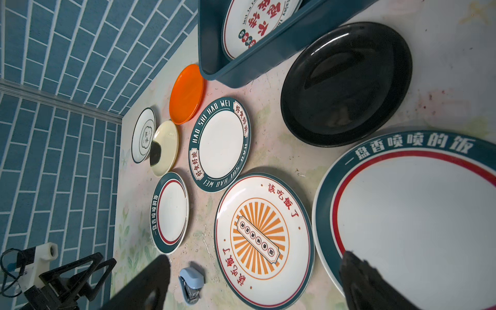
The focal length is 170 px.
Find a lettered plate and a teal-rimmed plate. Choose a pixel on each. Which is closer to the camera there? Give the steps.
Lettered plate: pixel (262, 230), depth ≈ 27.1 cm
Teal-rimmed plate: pixel (221, 133), depth ≈ 36.7 cm
Comparison: 27.1 < 36.7
Closer: lettered plate
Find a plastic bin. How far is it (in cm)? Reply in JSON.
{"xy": [319, 15], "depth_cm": 22.4}
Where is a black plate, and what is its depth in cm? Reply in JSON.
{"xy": [345, 87], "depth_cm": 22.5}
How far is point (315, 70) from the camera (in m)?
0.254
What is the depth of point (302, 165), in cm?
25.4
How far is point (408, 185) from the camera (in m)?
0.181
